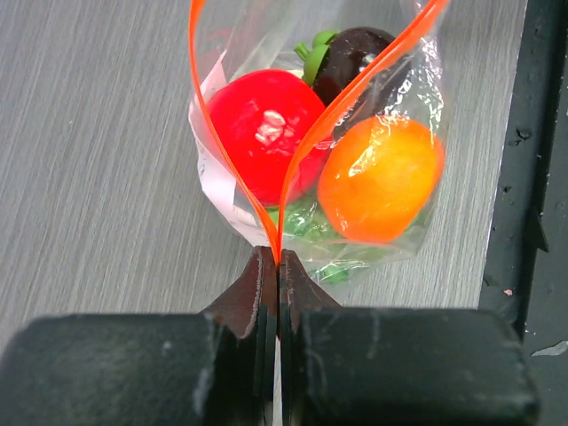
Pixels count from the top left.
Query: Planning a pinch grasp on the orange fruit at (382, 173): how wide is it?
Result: 5.8 centimeters or so.
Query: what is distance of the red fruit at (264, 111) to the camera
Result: The red fruit at (264, 111) sits about 18.7 centimeters away.
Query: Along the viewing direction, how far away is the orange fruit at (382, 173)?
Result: Depth: 18.3 centimeters.
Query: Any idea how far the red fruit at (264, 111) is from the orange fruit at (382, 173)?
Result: About 7.1 centimeters.
